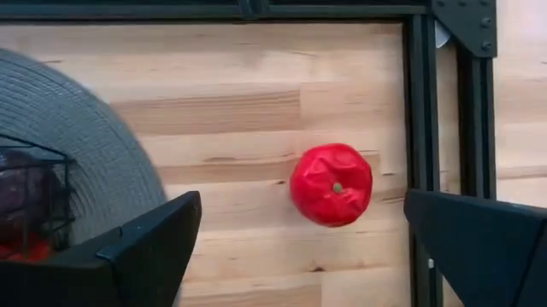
1. Does nudging the dark purple eggplant toward the left edge of the picture mean closing in on the red tomato @ (331, 178) sideways?
no
2. Is a left pan the correct fix for the dark purple eggplant being off-centre?
yes
